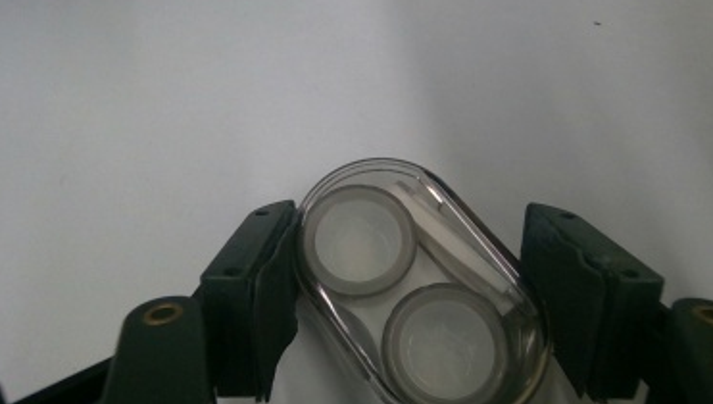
How far from the camera would you say the spot at column 256, row 135 is, in mm? Leave out the unit.
Answer:
125
How far away does the spot at column 669, row 8 sit from the point where this was shot, in mm? Leave out the unit.
Answer:
143
farther from camera: the spot at column 152, row 22 or the spot at column 404, row 372?
Answer:
spot at column 152, row 22
Can you tell how far the spot at column 264, row 85 is from the camera, in mm? Leave out the unit.
Answer:
133
What's the distance to the spot at column 698, row 122 from the camera position, in mm? Leave out the unit.
Answer:
124
Looking at this photo, what's the depth of the spot at column 481, row 162, in mm? Leave out the unit.
Answer:
120
